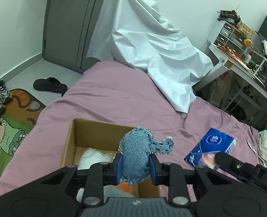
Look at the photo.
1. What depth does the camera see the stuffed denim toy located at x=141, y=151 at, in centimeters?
14 centimeters
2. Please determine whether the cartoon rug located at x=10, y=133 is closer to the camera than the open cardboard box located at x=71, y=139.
No
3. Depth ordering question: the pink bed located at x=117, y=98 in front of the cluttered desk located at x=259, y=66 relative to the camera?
Yes
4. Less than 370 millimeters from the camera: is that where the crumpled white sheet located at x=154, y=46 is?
No
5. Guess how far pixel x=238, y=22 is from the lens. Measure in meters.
0.68 meters
